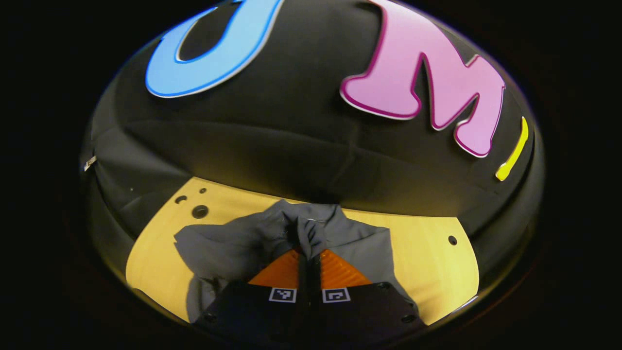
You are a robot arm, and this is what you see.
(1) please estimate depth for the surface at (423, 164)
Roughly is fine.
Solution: 241 mm
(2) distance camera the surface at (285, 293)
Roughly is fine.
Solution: 61 mm
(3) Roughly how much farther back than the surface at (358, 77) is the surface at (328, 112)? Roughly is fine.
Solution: 50 mm
